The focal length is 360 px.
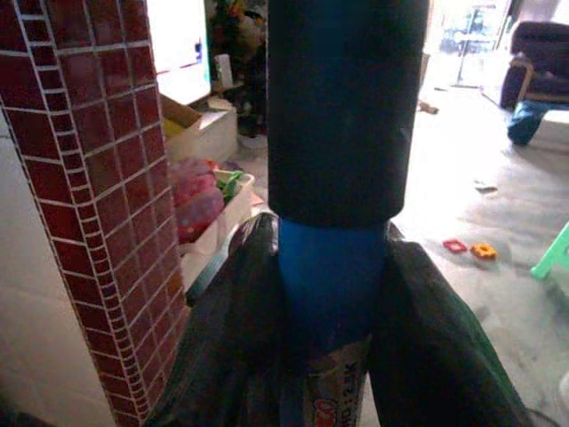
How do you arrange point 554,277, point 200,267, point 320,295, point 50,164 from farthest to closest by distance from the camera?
point 554,277 → point 200,267 → point 50,164 → point 320,295

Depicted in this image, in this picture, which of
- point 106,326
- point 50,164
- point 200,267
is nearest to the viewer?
point 50,164

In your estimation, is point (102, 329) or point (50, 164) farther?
point (102, 329)

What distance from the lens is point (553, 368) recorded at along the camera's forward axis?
0.960m

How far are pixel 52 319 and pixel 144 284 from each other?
0.523 feet

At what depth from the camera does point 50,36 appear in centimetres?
30.2

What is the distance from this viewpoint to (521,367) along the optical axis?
0.959m

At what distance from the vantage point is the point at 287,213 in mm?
64

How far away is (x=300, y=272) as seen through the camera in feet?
0.218

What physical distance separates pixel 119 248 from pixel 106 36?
0.761 ft

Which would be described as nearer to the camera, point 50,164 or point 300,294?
point 300,294

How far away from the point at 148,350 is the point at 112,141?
0.318 m

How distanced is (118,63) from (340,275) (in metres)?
0.405

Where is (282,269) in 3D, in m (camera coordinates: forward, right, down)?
(0.071, 0.000, 0.012)

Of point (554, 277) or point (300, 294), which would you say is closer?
point (300, 294)

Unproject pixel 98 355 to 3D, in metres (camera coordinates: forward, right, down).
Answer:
(0.502, -0.259, 0.205)

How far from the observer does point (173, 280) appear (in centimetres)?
58.3

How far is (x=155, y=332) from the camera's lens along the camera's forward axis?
54.9 cm

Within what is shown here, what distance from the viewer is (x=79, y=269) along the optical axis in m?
0.418

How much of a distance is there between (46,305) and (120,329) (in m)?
0.134

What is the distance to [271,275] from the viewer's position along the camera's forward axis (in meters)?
0.070

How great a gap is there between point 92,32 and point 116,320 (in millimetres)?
332

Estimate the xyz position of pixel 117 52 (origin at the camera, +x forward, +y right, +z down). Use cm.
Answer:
(38.0, -17.6, -16.5)
